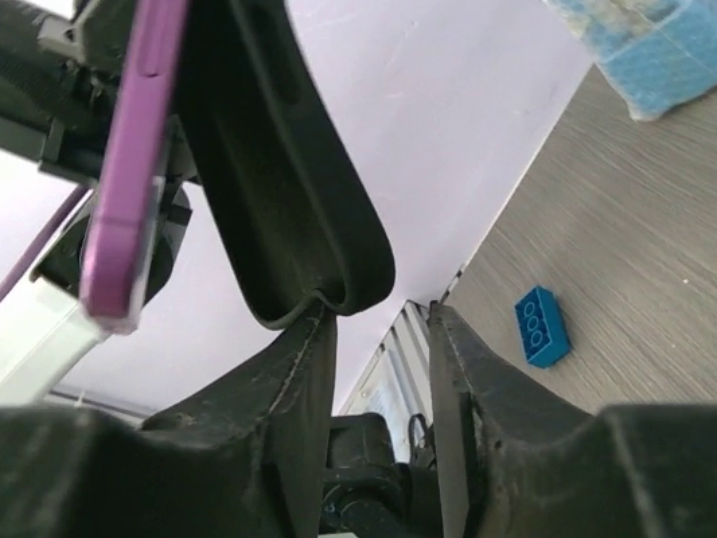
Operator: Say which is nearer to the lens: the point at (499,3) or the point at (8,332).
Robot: The point at (8,332).
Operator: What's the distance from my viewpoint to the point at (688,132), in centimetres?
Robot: 42.8 cm.
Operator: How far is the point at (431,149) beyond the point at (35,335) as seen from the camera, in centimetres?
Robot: 34.2 cm.
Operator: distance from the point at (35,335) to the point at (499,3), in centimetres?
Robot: 54.4 cm.
